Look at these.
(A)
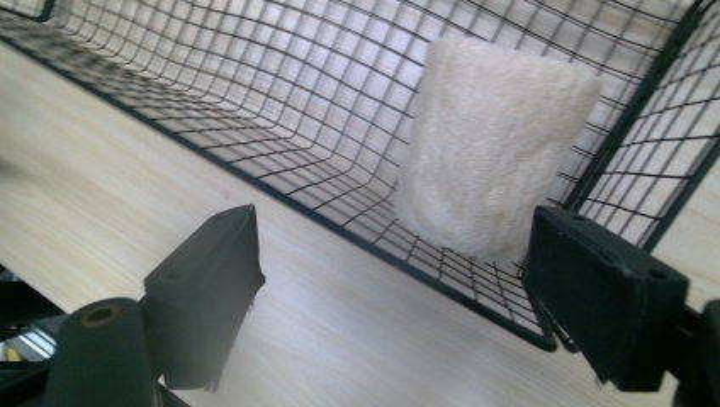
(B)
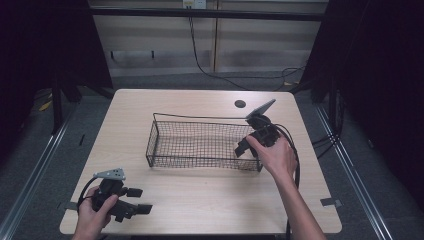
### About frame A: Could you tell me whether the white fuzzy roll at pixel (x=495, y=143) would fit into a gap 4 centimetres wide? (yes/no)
no

